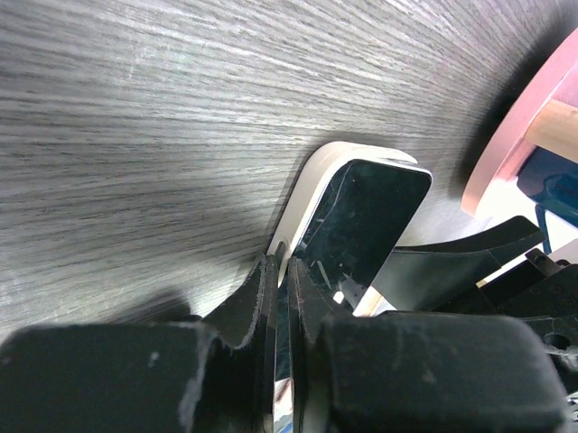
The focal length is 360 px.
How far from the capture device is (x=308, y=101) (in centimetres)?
11.4

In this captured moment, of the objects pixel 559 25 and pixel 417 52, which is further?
pixel 559 25

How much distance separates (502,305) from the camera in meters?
0.210

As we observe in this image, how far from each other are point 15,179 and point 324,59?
0.281ft

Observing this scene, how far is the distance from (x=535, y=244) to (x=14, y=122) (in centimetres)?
25.8

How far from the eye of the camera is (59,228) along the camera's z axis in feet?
0.264

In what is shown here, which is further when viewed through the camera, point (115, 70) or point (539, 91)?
point (539, 91)

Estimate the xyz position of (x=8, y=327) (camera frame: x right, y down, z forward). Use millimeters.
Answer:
(-69, 27, 86)

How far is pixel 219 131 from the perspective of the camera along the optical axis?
9.6cm

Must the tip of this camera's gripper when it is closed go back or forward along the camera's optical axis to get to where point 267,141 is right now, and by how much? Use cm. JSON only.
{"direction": "back", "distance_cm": 3.7}

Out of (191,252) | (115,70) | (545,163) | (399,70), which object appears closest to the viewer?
(115,70)

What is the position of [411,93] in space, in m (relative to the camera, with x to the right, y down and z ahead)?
(0.054, -0.056, 0.158)

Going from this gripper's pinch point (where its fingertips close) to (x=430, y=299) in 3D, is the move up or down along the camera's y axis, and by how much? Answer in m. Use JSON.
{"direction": "down", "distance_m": 0.036}

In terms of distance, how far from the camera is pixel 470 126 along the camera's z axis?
0.246 meters

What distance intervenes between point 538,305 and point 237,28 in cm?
21.1

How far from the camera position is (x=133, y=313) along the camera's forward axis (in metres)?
0.116

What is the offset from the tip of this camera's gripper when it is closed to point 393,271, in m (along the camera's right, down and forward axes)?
(0.068, 0.015, 0.071)

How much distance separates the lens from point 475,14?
15.6 cm

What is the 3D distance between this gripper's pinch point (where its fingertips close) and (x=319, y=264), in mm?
20

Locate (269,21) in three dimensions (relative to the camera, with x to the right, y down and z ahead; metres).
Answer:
(-0.005, -0.049, 0.087)

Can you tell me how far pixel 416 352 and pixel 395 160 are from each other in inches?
5.15

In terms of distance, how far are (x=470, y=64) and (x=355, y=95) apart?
9.7 cm

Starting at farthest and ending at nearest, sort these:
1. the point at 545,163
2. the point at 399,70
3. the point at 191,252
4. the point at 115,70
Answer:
the point at 545,163 → the point at 399,70 → the point at 191,252 → the point at 115,70

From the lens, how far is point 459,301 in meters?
0.230

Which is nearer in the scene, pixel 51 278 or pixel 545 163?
pixel 51 278

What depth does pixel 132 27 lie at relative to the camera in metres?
0.067
